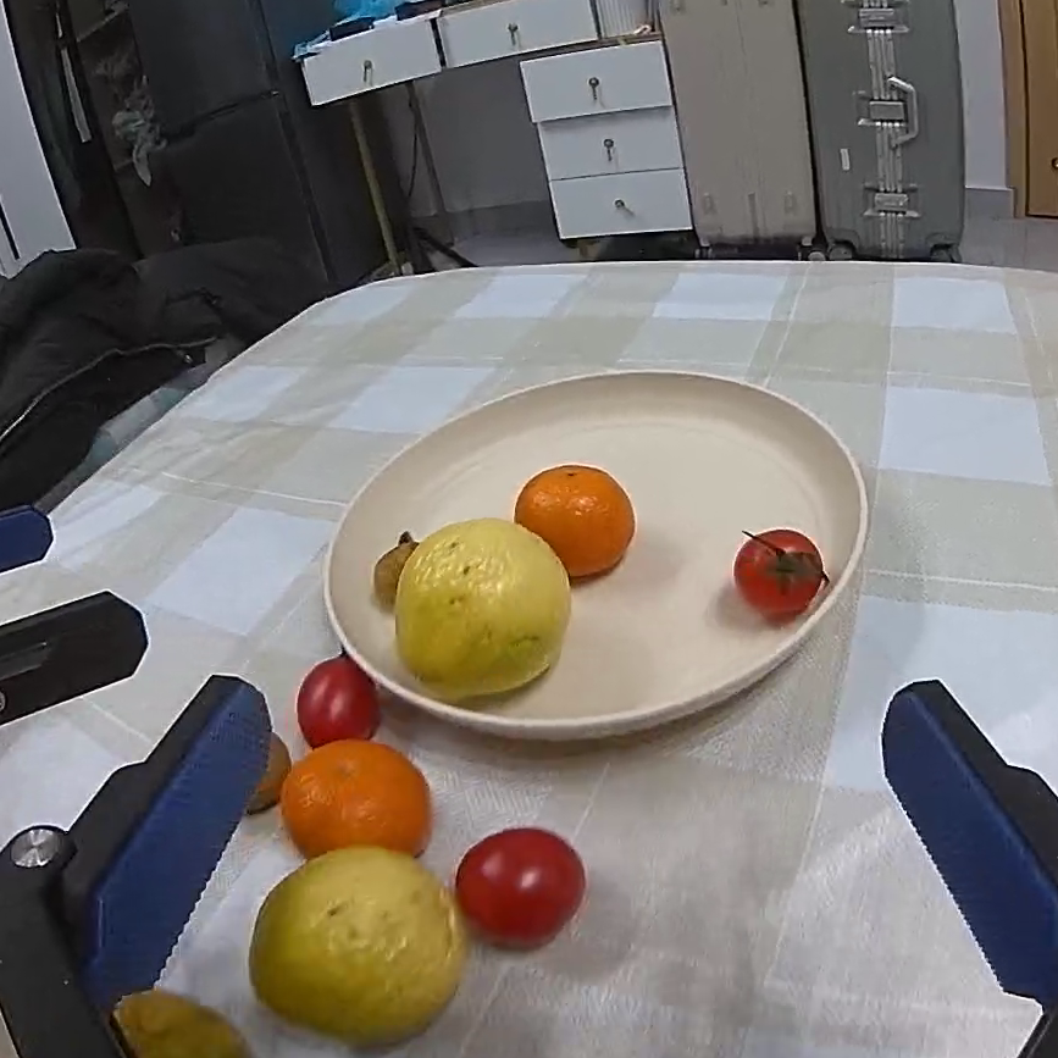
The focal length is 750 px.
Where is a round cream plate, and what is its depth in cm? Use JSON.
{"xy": [799, 420], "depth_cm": 31.3}
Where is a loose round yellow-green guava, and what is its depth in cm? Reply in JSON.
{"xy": [356, 946], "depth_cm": 13.8}
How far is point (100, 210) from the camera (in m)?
2.812
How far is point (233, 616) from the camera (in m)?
0.312
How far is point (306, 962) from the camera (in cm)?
13.5
